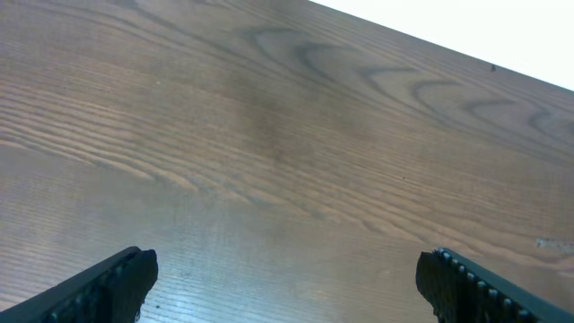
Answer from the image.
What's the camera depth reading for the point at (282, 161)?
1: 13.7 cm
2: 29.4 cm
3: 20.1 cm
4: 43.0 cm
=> 4
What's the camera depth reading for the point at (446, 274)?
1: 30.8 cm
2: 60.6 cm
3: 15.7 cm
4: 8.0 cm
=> 4
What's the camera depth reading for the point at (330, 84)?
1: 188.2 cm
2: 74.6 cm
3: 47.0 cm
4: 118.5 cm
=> 3
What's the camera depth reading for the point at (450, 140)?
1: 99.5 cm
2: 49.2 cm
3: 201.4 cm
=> 2
